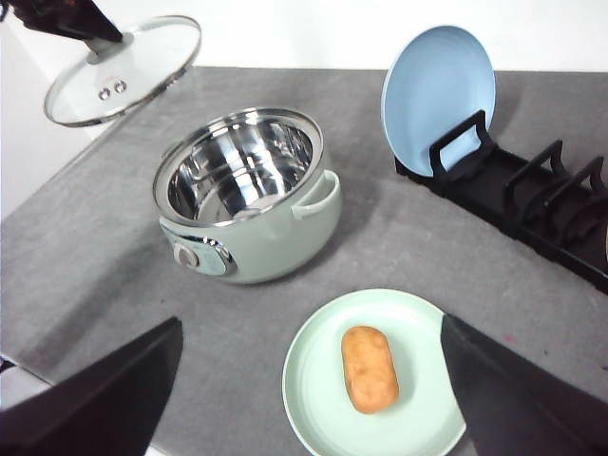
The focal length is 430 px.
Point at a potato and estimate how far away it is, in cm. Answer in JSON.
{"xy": [369, 369], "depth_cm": 42.3}
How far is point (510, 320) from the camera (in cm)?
47.9
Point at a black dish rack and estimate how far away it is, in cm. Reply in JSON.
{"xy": [532, 204], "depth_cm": 54.5}
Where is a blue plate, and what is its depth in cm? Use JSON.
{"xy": [437, 90], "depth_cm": 61.6}
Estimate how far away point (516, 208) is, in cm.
54.2
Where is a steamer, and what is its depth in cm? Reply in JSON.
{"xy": [246, 189], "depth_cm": 66.3}
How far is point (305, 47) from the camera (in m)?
0.960
